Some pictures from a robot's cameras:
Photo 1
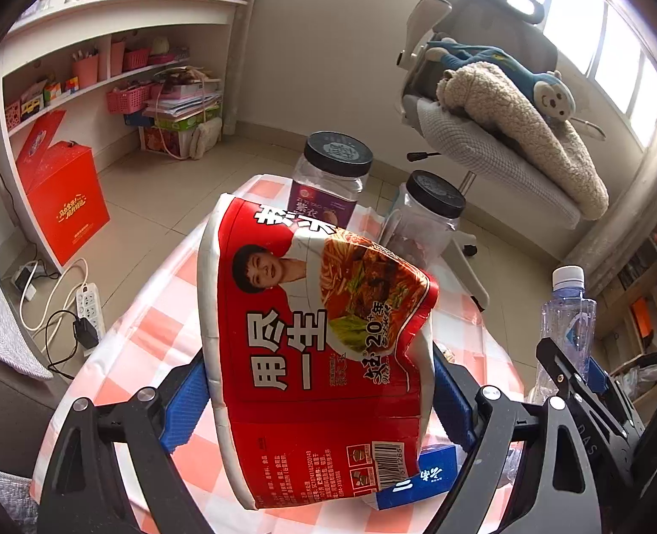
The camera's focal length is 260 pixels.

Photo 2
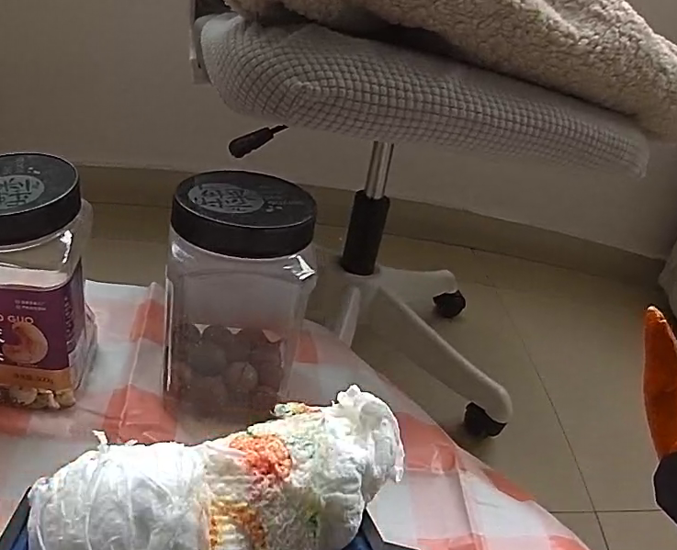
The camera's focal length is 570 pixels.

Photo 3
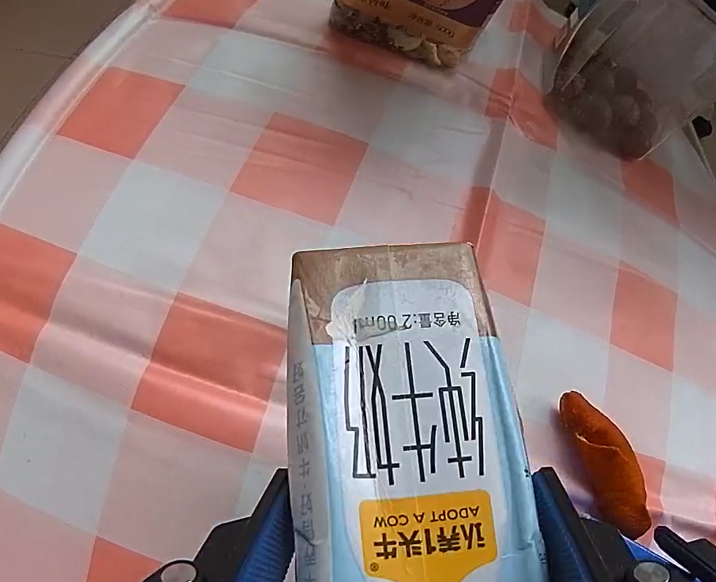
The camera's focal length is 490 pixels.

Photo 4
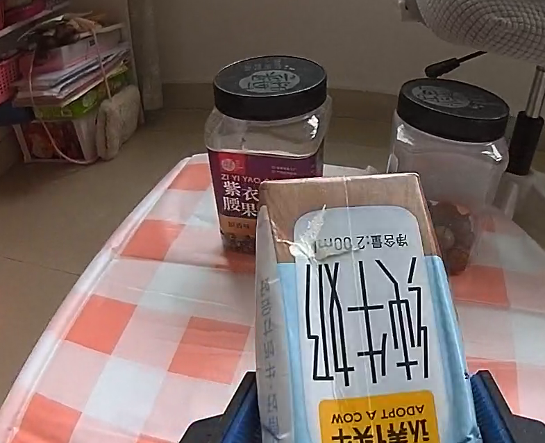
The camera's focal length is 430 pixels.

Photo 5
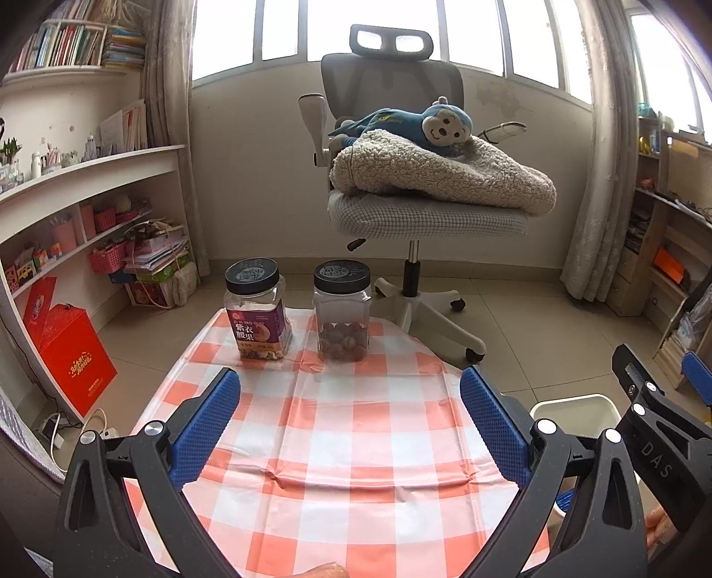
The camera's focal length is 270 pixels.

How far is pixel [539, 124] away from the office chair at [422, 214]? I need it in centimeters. approx. 115.3 centimetres
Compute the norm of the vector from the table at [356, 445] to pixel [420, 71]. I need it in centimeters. approx. 113.1 centimetres
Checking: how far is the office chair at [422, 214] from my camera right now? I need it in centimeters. approx. 48.2 centimetres
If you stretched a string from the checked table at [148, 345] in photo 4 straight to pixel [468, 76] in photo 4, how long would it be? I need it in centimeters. approx. 110.2 centimetres
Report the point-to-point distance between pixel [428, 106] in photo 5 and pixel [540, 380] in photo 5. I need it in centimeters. approx. 102.6 centimetres
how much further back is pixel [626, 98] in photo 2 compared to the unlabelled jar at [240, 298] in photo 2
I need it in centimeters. approx. 16.0 centimetres
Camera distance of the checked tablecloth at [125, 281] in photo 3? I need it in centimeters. approx. 20.5 centimetres
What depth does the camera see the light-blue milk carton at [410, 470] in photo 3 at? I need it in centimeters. approx. 9.3 centimetres
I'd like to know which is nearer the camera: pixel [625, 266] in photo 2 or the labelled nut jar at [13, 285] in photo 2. the labelled nut jar at [13, 285] in photo 2
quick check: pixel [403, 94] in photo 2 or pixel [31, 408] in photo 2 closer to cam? pixel [31, 408] in photo 2
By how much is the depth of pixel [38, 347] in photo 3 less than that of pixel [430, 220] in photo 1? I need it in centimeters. 15.0 centimetres
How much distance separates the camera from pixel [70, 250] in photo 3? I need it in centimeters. approx. 20.4 centimetres
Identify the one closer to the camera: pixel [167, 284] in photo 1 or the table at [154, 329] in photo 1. the table at [154, 329] in photo 1
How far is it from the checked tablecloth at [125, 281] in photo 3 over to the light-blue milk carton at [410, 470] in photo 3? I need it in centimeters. approx. 16.7 centimetres
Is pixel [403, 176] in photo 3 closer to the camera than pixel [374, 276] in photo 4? no
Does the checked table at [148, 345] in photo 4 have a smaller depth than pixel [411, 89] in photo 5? yes
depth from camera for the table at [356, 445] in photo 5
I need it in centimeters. approx. 33.7 centimetres
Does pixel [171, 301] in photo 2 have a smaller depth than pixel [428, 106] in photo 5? yes
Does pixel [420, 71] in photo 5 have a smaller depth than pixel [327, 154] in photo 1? no
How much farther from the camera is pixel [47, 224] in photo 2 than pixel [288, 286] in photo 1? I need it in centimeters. 21.3 centimetres
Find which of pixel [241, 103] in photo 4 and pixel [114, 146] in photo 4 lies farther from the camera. pixel [114, 146] in photo 4
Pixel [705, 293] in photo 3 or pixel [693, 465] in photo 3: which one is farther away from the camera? pixel [705, 293] in photo 3
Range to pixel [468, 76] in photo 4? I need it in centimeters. approx. 107.1 centimetres
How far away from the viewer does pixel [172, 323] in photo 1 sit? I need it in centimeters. approx. 27.9 centimetres
